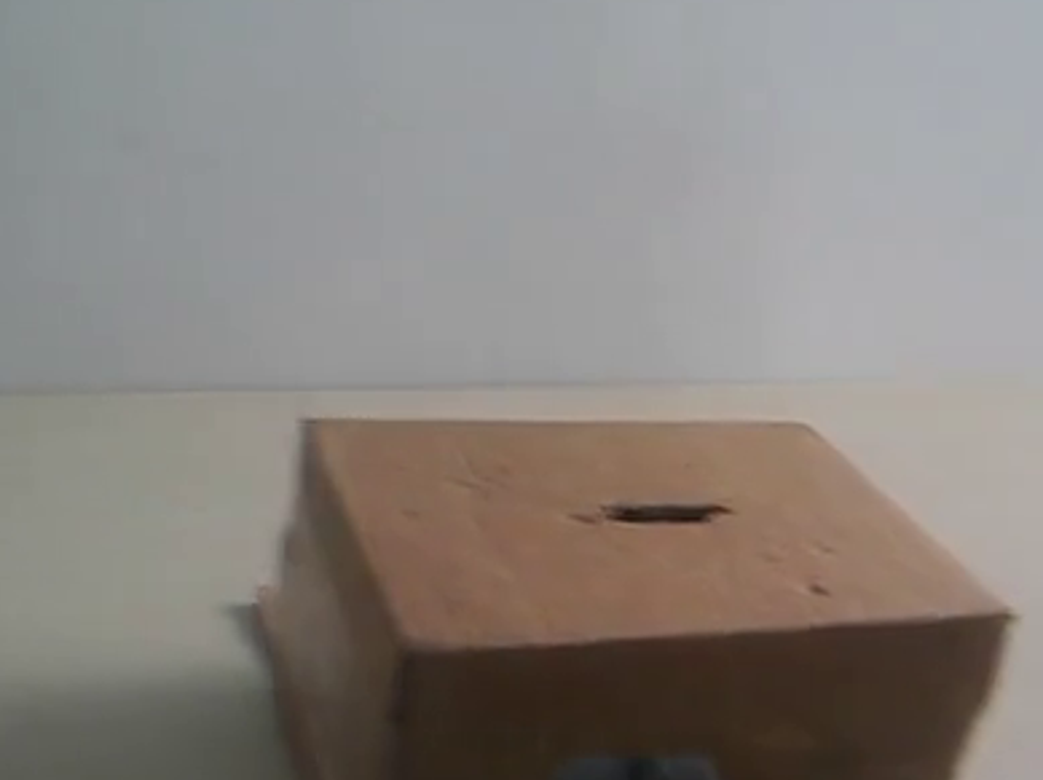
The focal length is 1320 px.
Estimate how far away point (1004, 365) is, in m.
0.915
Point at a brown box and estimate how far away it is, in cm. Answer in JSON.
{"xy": [510, 599], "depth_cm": 35.4}
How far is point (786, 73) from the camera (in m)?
0.731
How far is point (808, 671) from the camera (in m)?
0.380
